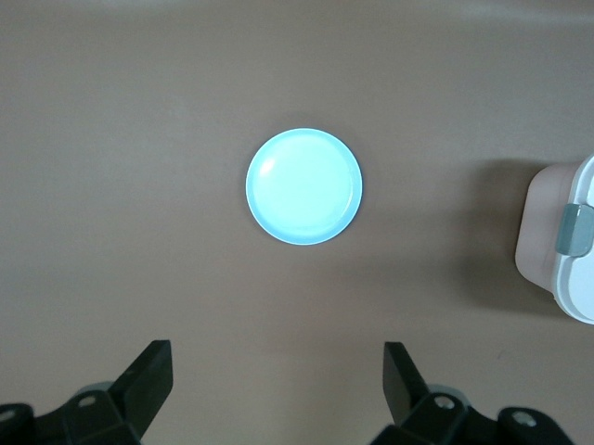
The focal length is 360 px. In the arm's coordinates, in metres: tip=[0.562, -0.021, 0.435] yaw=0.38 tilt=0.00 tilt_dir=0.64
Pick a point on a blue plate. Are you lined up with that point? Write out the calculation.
Blue plate: pixel (303, 183)
Where the gripper would land: (293, 242)
Gap right in the picture ≈ 0.019 m
Gap up in the picture ≈ 0.095 m
Picture right, in the arm's axes = (cos(yaw), sin(yaw)) = (cos(0.38), sin(0.38)) = (0.929, 0.371)
Picture up, in the arm's axes = (-sin(yaw), cos(yaw)) = (-0.371, 0.929)
Move = gap right * picture right + gap up * picture up = 0.019 * (0.929, 0.371) + 0.095 * (-0.371, 0.929) = (-0.018, 0.095) m
Goal = tip + move = (0.562, -0.021) + (-0.018, 0.095) = (0.544, 0.074) m
Distance to move = sqrt((-0.018)^2 + 0.095^2) = 0.097 m
Lined up (within 0.02 m)? 0.097 >= 0.02, so no
